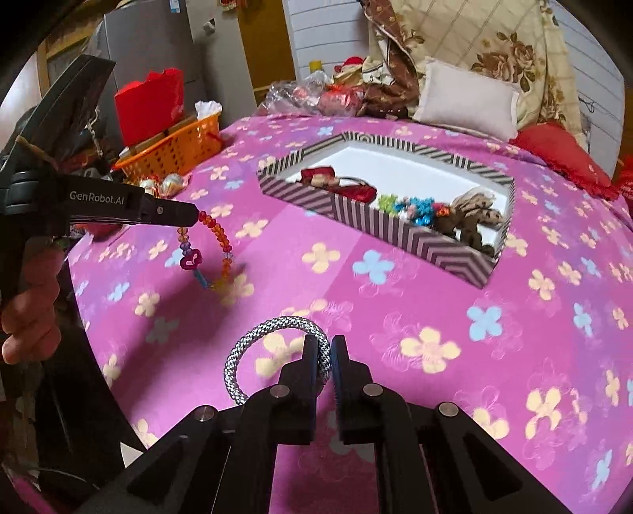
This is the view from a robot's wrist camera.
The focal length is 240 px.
Which of these is closer to the viewer: the spot at (x=321, y=144) or the spot at (x=432, y=108)? For the spot at (x=321, y=144) versus the spot at (x=432, y=108), closer to the camera is the spot at (x=321, y=144).
Guess how far the spot at (x=506, y=154) is from the lens. The spot at (x=506, y=154) lies at roughly 40 cm from the camera.
Which one is closer to the lens, the spot at (x=389, y=201) or the spot at (x=449, y=339), in this image? Of the spot at (x=389, y=201) and the spot at (x=449, y=339), the one in front from the camera's view is the spot at (x=449, y=339).
For this image, is the spot at (x=285, y=289) less than 30 cm away from the camera? Reply YES or NO. YES
How far into the scene is the spot at (x=495, y=110), counting from the camera? The range from the camera to the spot at (x=495, y=110) is 55 cm.
